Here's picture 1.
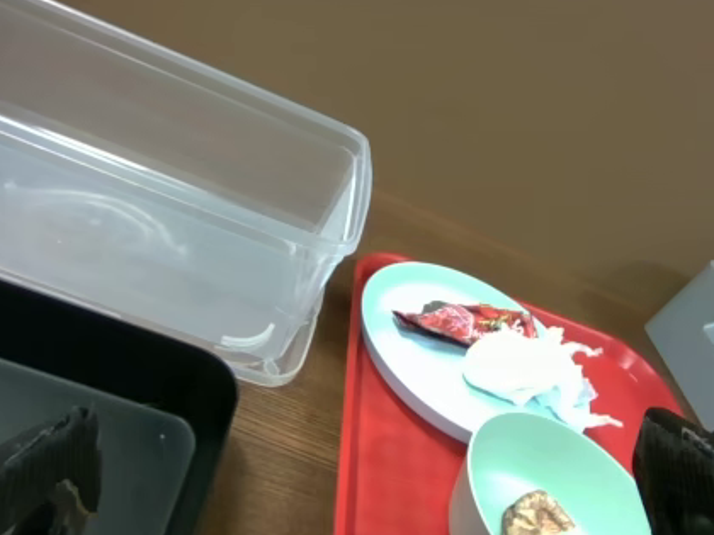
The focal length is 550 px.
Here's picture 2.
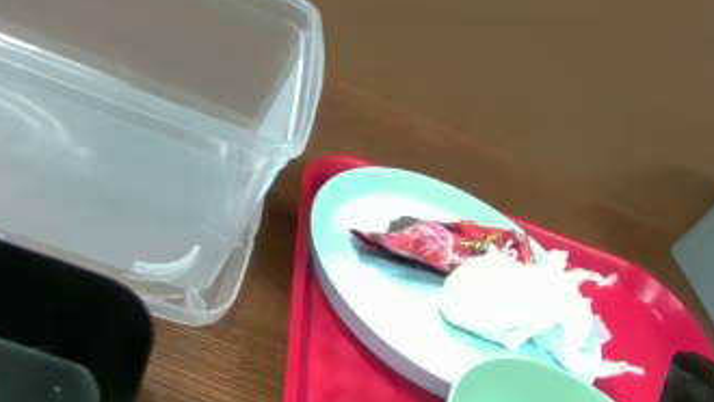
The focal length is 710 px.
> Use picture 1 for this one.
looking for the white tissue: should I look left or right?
right
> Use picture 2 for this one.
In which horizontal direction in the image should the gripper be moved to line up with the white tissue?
right
